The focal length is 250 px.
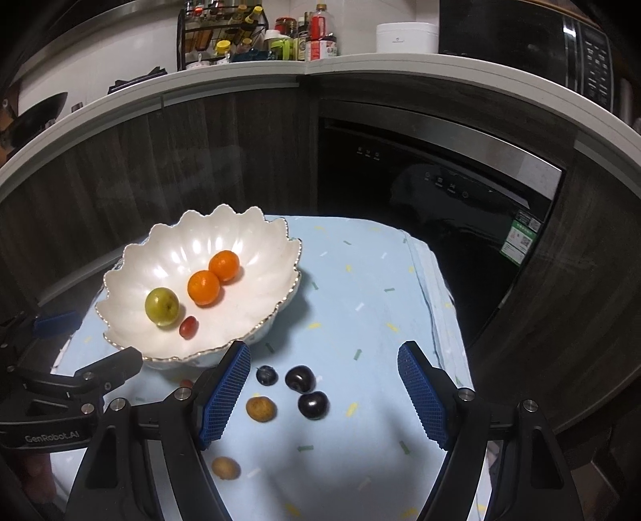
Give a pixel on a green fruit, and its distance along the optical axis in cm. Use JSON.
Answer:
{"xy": [162, 304], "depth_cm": 24.7}

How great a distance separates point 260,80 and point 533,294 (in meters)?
0.737

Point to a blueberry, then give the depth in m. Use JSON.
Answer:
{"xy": [267, 376], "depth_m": 0.230}

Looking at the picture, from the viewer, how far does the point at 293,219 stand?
1.532 feet

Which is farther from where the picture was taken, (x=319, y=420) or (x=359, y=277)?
(x=359, y=277)

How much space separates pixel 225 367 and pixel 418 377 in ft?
0.253

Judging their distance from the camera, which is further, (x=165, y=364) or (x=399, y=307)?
(x=399, y=307)

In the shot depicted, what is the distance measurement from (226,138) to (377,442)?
66.2cm

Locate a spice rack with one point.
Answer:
(224, 36)

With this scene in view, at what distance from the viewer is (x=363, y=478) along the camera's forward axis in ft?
0.524

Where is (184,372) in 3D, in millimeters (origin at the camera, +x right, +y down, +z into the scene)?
(-159, 108, 233)

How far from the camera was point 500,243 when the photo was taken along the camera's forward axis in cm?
32.5

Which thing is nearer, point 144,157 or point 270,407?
point 270,407

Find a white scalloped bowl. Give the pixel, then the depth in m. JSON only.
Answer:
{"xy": [261, 256], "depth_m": 0.355}

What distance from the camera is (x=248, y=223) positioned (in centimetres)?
36.9

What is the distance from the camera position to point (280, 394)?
226mm

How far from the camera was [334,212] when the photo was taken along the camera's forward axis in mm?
706

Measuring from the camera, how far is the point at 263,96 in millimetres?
490

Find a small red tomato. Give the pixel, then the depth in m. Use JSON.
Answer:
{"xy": [188, 327], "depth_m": 0.257}

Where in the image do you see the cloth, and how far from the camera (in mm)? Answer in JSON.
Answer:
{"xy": [360, 280], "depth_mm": 346}

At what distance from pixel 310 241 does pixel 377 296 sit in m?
0.157

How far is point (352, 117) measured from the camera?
0.481 m

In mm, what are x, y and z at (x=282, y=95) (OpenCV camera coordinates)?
(-109, -476, 517)
